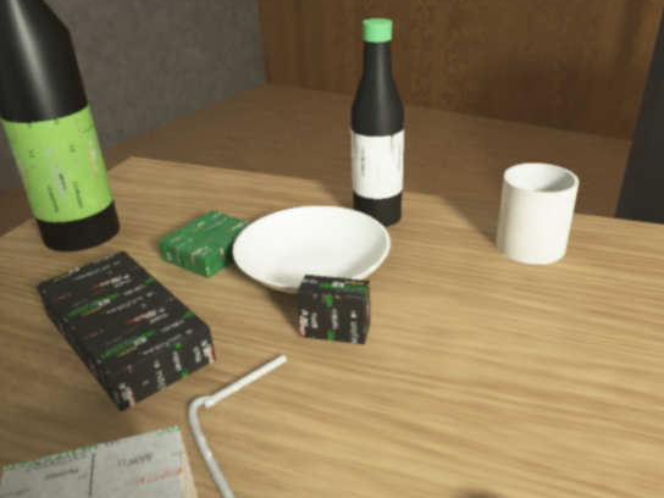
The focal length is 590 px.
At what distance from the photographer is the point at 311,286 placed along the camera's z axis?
0.528 m

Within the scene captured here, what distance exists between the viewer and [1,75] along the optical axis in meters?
0.590

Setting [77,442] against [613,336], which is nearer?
[77,442]

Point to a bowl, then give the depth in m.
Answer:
(310, 245), 0.678 m

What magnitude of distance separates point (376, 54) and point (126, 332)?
0.370 meters

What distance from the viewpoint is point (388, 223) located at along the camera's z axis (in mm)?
715

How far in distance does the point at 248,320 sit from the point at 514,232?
0.293 metres

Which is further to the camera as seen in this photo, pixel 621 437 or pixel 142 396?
pixel 142 396

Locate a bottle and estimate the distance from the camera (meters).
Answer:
(377,129), 0.650 meters

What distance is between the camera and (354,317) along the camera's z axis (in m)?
0.521

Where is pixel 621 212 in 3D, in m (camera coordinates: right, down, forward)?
(0.796, -0.099, 1.607)

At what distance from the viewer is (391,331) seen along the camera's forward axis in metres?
0.551

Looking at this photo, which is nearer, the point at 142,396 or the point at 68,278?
the point at 142,396

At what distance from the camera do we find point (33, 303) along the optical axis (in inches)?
24.15

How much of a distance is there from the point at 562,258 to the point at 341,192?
30.0cm

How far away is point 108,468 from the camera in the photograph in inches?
12.42

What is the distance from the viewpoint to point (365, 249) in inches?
25.61

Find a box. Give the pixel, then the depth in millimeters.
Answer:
[126, 327], 510 millimeters

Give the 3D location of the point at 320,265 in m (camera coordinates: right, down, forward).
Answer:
(-0.012, 0.018, 0.643)

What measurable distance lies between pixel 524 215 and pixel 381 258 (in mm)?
158

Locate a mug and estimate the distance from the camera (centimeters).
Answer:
(536, 214), 60.5 centimeters
